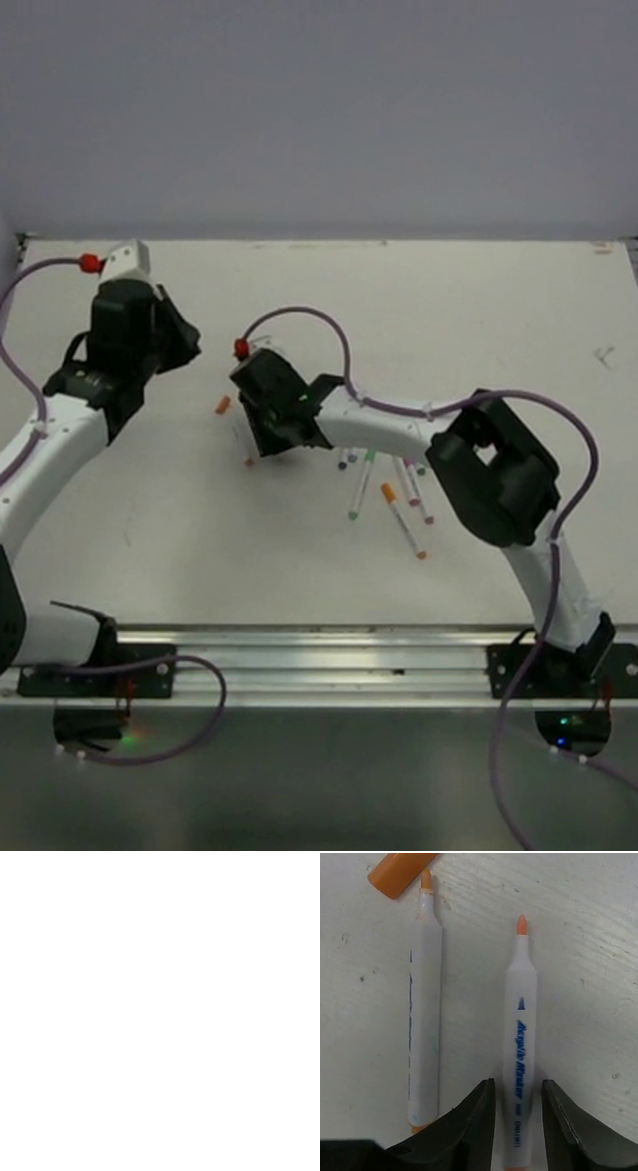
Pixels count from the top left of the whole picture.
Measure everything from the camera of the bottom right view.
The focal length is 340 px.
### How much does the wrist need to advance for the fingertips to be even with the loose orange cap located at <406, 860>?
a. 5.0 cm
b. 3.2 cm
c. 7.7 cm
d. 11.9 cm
a

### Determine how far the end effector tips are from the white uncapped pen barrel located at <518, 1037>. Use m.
0.016 m.

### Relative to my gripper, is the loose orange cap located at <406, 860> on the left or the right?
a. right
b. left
b

